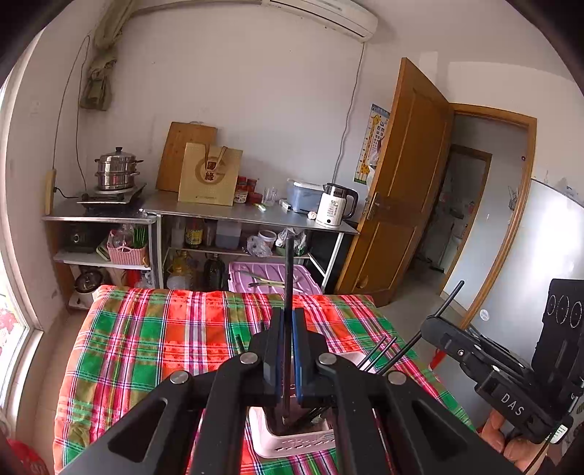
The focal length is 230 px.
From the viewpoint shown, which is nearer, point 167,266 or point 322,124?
point 167,266

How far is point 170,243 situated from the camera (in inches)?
50.12

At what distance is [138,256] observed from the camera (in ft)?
3.080

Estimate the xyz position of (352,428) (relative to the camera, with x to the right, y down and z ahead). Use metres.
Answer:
(0.018, 0.049, 0.048)

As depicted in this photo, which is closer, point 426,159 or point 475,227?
point 426,159

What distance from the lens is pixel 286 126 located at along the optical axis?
133.0 centimetres

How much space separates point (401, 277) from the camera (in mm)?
1923

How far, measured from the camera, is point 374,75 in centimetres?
126.3

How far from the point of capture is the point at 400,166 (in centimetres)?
124.0

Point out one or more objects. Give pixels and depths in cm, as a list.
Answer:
- pink basket (292,443): 20.7 cm

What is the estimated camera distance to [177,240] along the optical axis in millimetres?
1286

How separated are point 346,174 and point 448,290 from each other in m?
2.155

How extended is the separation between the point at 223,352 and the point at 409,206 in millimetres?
1581

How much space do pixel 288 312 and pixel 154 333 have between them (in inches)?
15.22

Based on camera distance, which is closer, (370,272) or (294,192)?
(294,192)

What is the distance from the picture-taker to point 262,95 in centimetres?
118.2

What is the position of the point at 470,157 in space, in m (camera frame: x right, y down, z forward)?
(2.518, -1.368, 2.133)

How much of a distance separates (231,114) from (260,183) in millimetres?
516
